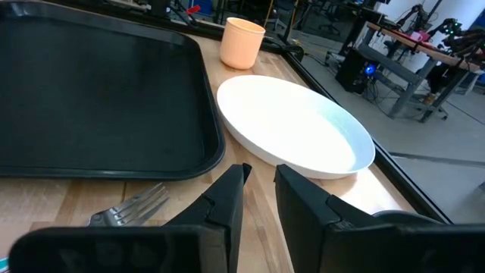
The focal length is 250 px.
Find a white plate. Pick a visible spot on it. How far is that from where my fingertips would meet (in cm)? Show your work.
Where the fingertips would meet: at (266, 179), depth ≈ 10.9 cm
White plate: at (295, 130), depth ≈ 42.2 cm
Forward = object depth - fingertip depth = 42.2 - 10.9 = 31.3 cm
Right of the fingertips ≈ 8.0 cm
Down from the fingertips ≈ -3.1 cm
Distance = √(forward² + right² + down²) = √(31.3² + 8.0² + (-3.1)²) = 32.5 cm
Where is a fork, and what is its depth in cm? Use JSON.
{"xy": [133, 206], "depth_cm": 21.8}
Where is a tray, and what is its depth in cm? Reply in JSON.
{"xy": [98, 98], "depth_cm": 33.6}
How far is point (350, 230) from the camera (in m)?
0.055
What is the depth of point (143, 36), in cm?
54.8
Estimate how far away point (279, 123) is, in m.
0.418
